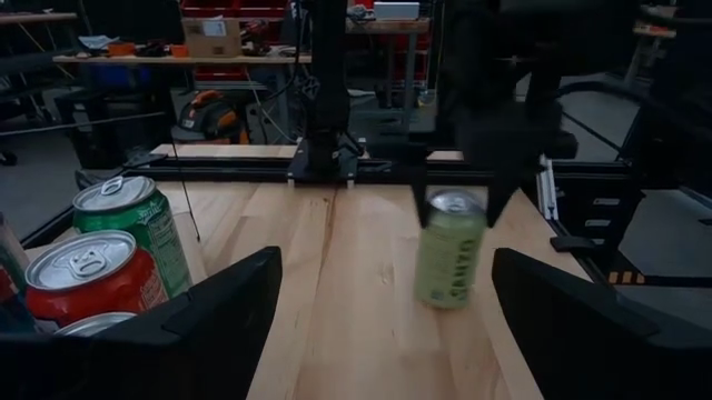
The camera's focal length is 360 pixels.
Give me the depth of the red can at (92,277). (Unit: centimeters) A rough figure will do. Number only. 20
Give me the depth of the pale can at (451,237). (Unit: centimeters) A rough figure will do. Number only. 35
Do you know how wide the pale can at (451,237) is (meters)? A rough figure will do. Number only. 0.06
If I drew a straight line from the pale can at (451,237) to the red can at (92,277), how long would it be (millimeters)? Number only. 282
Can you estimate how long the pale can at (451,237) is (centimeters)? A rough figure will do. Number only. 13
